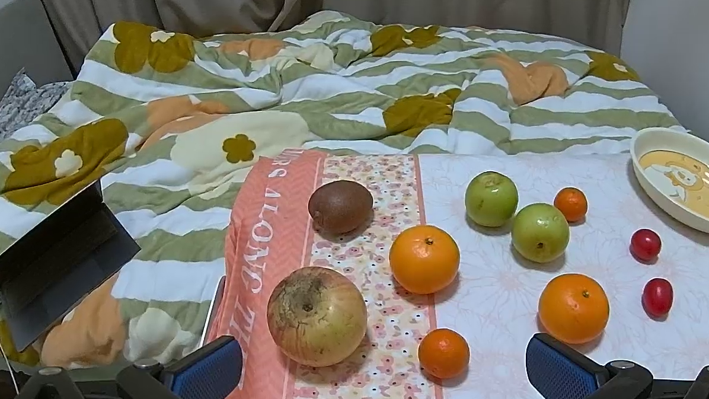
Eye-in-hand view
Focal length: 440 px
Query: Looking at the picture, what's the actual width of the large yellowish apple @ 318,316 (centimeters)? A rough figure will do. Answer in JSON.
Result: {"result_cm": 7}
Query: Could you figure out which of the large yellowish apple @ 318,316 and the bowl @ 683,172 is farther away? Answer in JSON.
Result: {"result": "bowl"}
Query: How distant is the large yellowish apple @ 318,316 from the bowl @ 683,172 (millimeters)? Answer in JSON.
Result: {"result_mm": 502}
